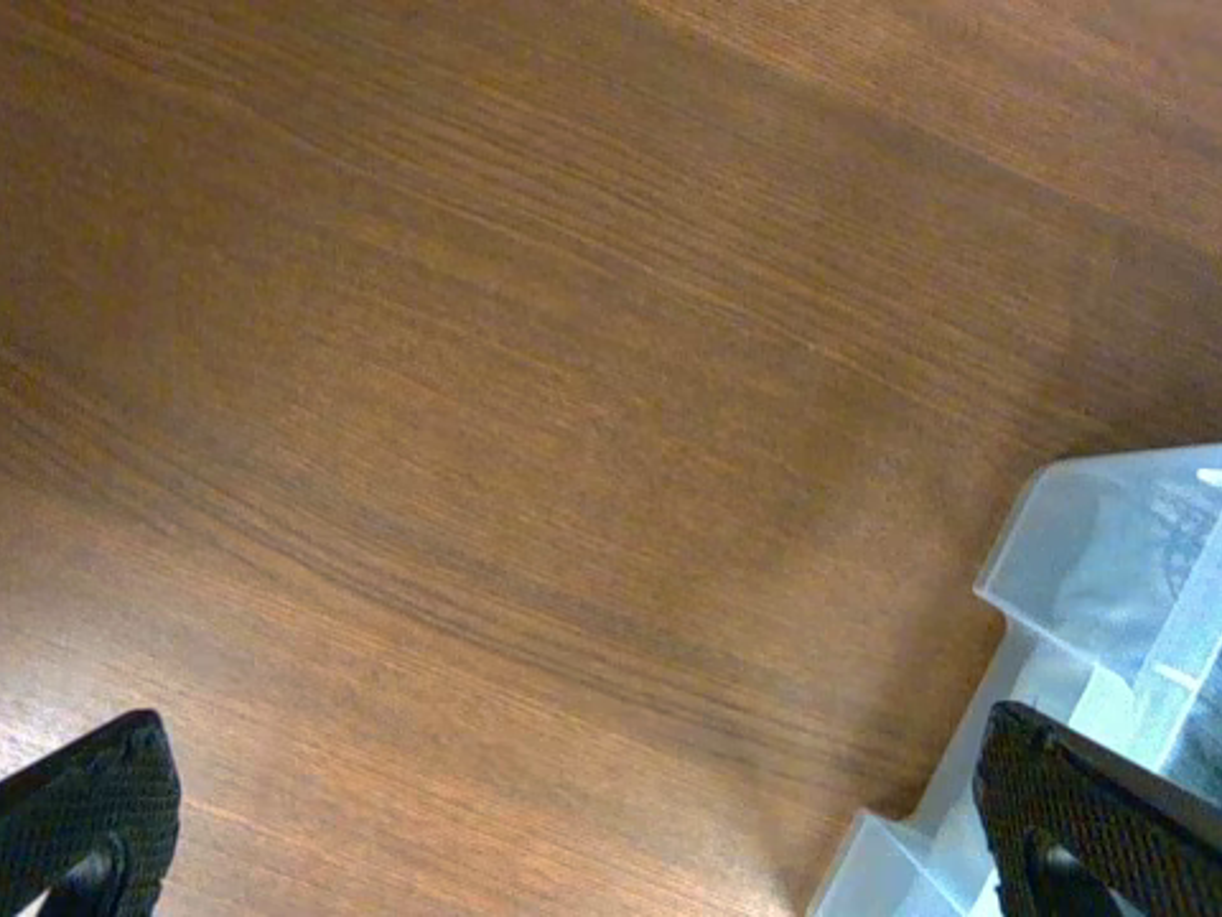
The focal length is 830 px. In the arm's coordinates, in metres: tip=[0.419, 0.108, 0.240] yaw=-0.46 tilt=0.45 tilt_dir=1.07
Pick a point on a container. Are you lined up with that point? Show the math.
Container: at (1121, 627)
Where the gripper would land: (569, 536)
Offset right in the image ≈ 0.173 m
Offset up in the image ≈ -0.019 m
Image right, in the arm's axes = (cos(yaw), sin(yaw)) = (cos(-0.46), sin(-0.46)) = (0.896, -0.444)
Image up, in the arm's axes = (-sin(yaw), cos(yaw)) = (0.444, 0.896)
Move = offset right × image right + offset up × image up = 0.173 × (0.896, -0.444) + (-0.019) × (0.444, 0.896) = (0.147, -0.094) m
Target = tip + move = (0.419, 0.108) + (0.147, -0.094) = (0.566, 0.014) m
Distance to move = √(0.147² + (-0.094)²) = 0.174 m
Lined up (within 0.02 m)? 0.174 ≥ 0.02, so no
